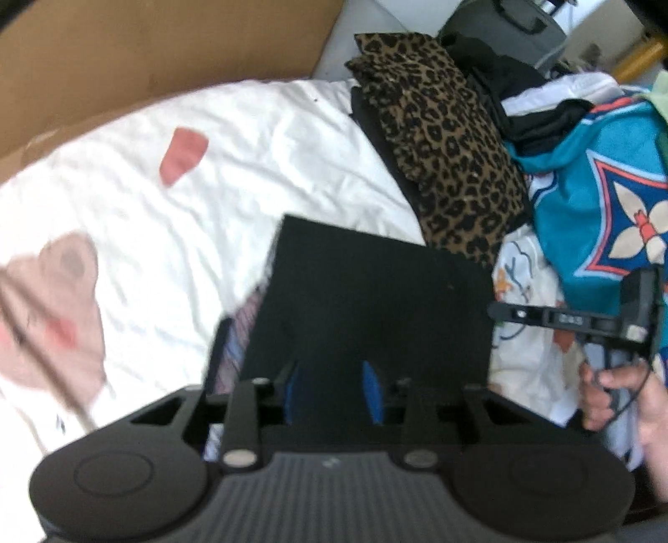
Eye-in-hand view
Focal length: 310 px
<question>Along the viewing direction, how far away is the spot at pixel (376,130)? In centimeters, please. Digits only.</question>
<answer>33.0</answer>
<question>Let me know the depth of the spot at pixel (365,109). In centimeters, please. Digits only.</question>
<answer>33.2</answer>
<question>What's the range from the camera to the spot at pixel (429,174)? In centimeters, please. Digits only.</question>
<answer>29.1</answer>
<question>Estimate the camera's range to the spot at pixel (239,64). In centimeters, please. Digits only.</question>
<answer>30.9</answer>
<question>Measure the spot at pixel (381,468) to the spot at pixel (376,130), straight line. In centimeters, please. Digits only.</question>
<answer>36.3</answer>
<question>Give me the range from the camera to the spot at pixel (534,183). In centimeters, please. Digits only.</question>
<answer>36.6</answer>
